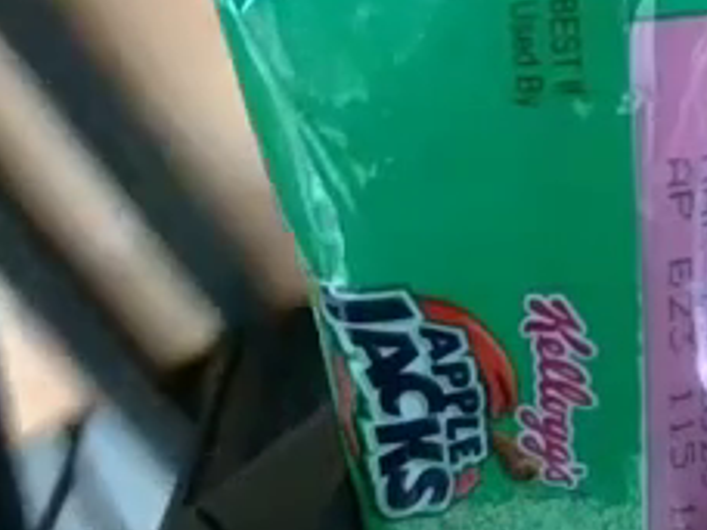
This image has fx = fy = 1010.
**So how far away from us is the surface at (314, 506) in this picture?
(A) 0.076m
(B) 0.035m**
(A)

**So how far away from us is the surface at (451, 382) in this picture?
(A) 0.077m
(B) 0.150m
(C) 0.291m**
(A)

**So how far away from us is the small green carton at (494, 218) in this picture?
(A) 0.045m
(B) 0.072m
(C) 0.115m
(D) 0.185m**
(B)

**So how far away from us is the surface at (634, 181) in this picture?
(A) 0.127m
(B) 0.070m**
(B)

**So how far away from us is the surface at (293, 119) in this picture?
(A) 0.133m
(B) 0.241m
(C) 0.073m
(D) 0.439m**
(C)

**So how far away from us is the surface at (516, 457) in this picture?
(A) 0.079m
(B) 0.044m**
(A)

